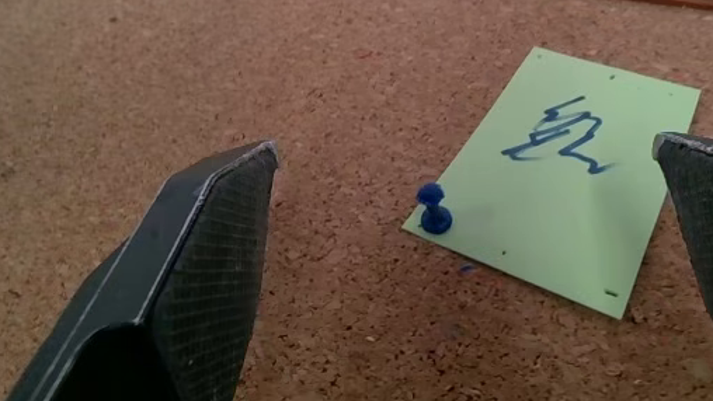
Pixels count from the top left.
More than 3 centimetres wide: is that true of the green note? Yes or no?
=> Yes.
